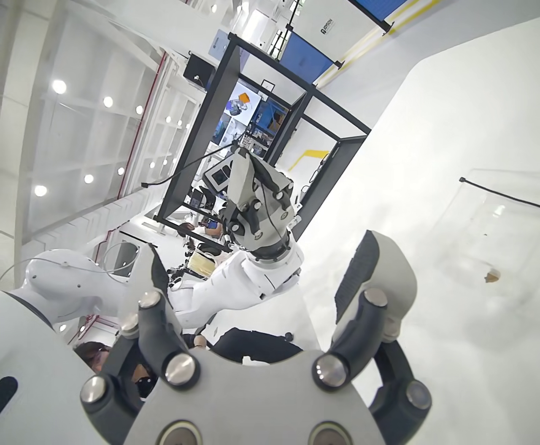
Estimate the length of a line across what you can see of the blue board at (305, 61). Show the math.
Actual size: about 76.6 cm
Endpoints: (285, 47), (322, 73)
Size in pixels = sqrt((322 - 285)^2 + (73 - 47)^2) = 45 px
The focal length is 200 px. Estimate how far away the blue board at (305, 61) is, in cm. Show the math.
Distance = focal length * actual size / size in pixels = 200 * 76.6 / 45 = 340.4 cm
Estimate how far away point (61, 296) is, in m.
0.353
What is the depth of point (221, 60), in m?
0.714
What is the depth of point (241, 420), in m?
0.049
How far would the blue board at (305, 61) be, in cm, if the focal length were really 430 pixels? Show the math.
Distance = focal length * actual size / size in pixels = 430 * 76.6 / 45 = 732.0 cm
